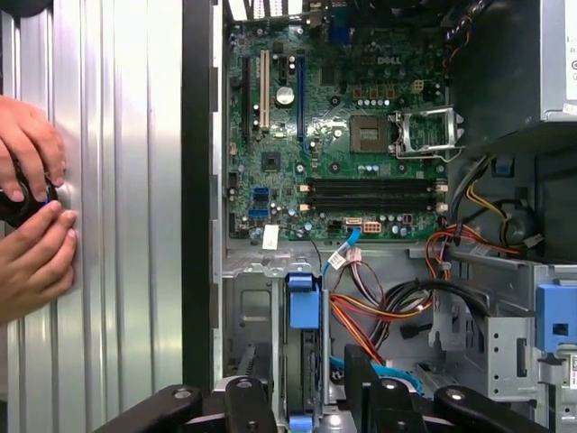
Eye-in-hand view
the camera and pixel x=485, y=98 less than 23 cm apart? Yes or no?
no
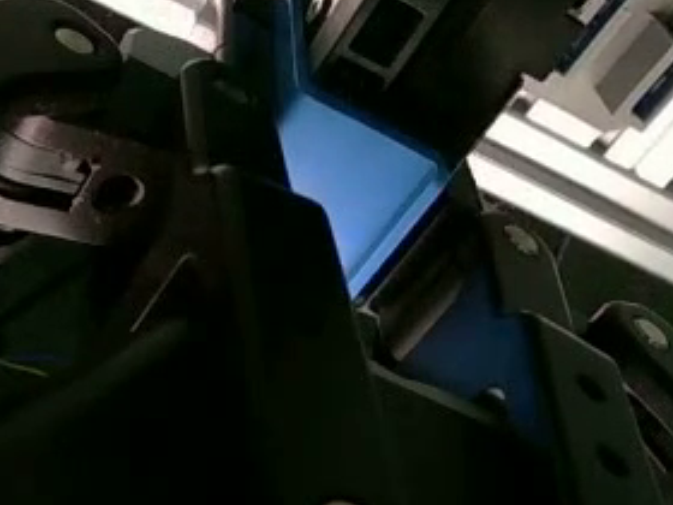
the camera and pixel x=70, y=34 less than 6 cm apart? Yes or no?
no
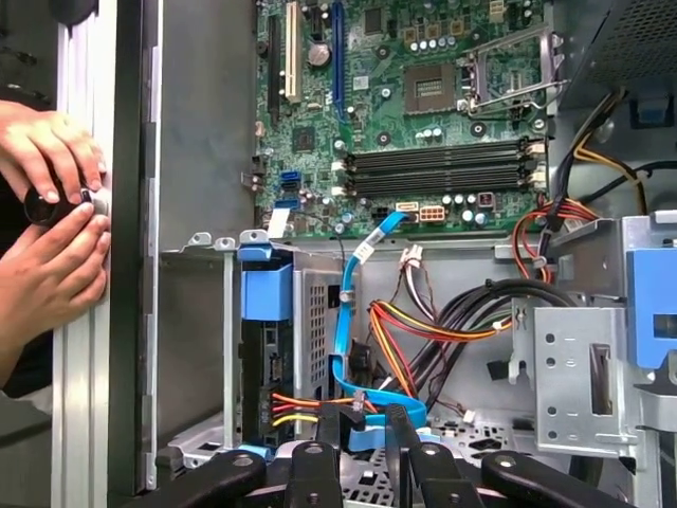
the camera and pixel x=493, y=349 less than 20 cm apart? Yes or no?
no
